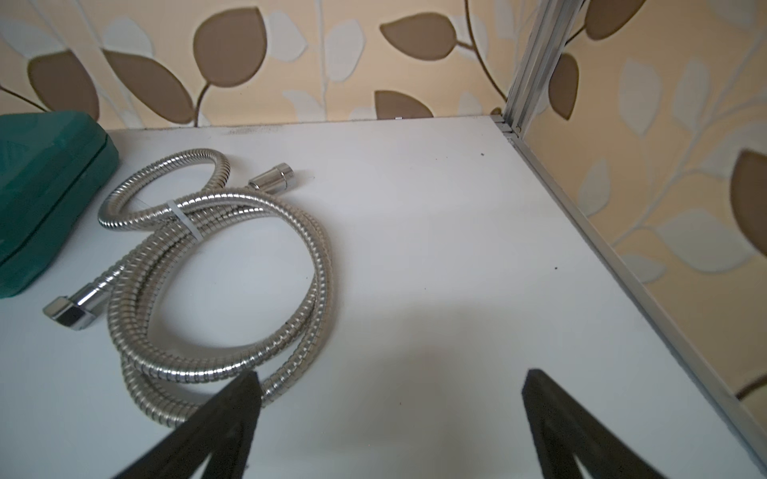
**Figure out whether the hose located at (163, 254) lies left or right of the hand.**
Left.

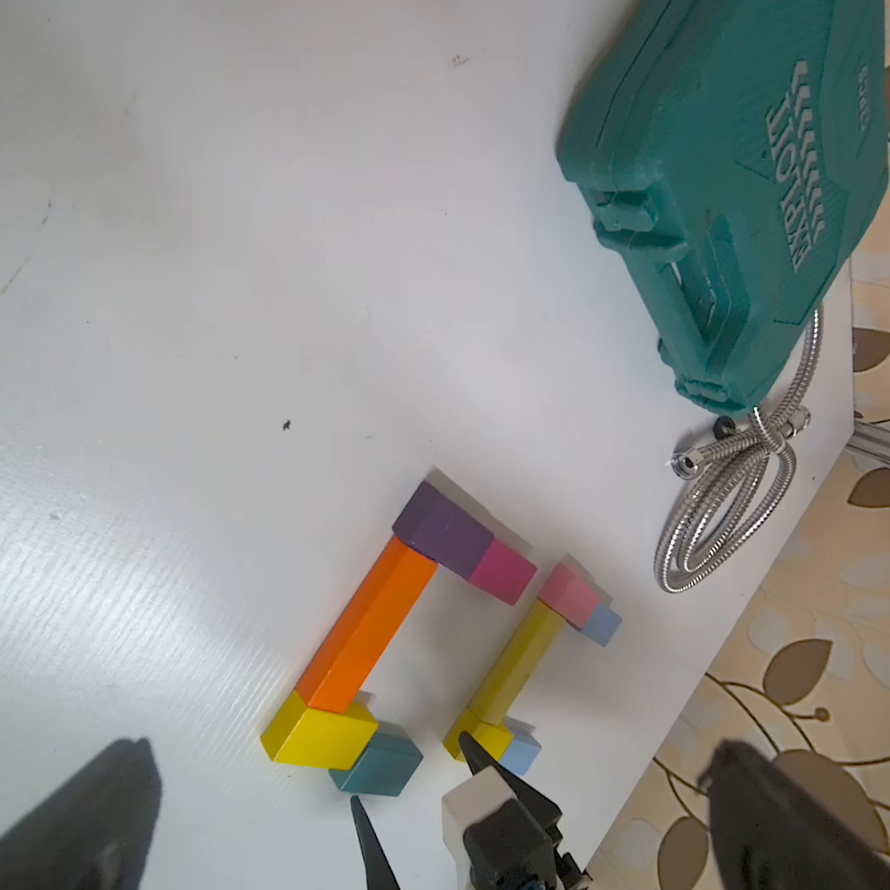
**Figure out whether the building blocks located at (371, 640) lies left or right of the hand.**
Left.

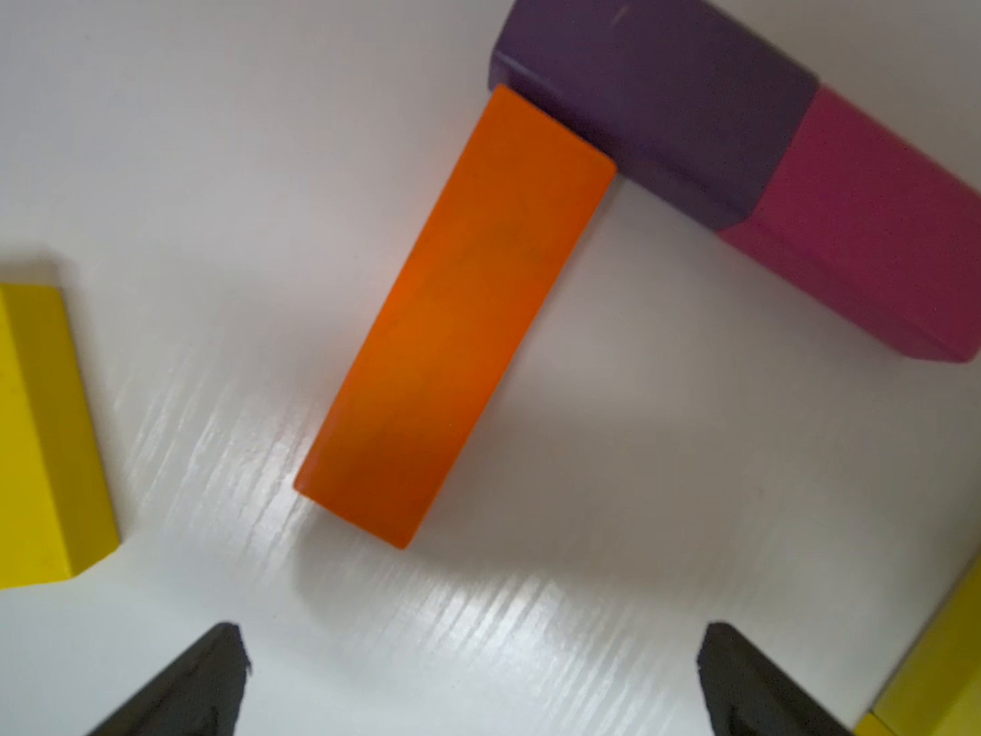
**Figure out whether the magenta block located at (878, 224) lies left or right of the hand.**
Right.

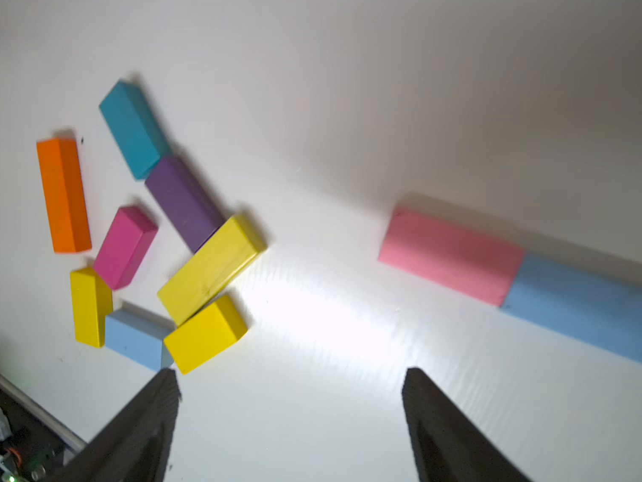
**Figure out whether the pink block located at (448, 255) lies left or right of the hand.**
Right.

